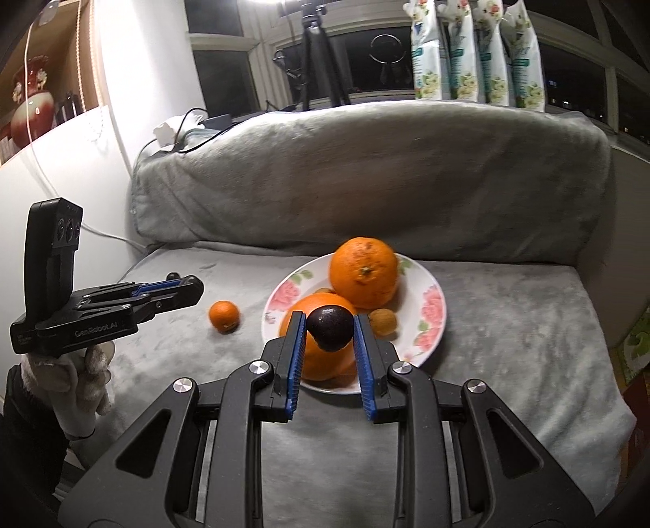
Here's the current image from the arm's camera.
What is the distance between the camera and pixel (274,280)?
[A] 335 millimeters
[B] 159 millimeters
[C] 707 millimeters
A
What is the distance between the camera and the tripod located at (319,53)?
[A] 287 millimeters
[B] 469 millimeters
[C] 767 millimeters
A
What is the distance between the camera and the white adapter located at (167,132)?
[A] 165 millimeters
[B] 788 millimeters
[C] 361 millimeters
C
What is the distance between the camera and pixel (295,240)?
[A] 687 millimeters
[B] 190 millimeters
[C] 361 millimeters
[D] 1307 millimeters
C
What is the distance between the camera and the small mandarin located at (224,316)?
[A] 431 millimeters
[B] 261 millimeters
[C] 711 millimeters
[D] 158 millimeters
B
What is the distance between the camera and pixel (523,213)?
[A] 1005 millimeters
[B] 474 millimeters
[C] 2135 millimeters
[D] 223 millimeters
D
